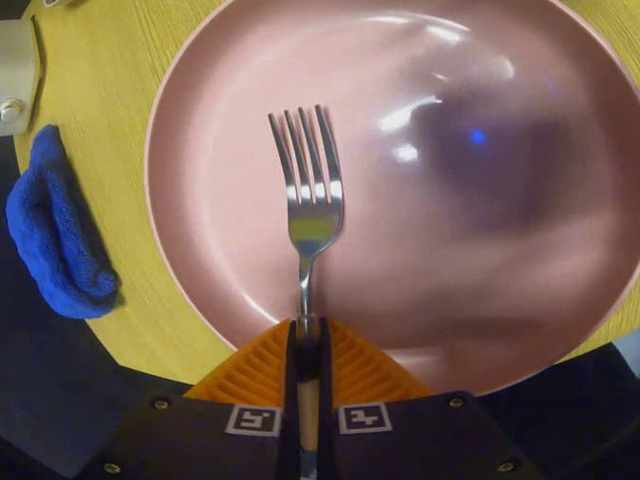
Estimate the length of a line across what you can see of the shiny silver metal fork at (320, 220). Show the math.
Actual span ≈ 2.2 cm
Edges: (287, 225), (342, 218)
Span in the image = √((342 − 287)² + (225 − 218)²) = 55 px
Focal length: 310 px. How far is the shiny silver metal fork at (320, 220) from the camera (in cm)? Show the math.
Distance = focal length × actual span / span in the image = 310 × 2.2 / 55 = 12.4 cm
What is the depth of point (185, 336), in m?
0.197
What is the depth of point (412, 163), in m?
0.106
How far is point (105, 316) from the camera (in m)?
0.267
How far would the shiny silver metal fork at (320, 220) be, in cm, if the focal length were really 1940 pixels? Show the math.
Distance = focal length × actual span / span in the image = 1940 × 2.2 / 55 = 77.6 cm
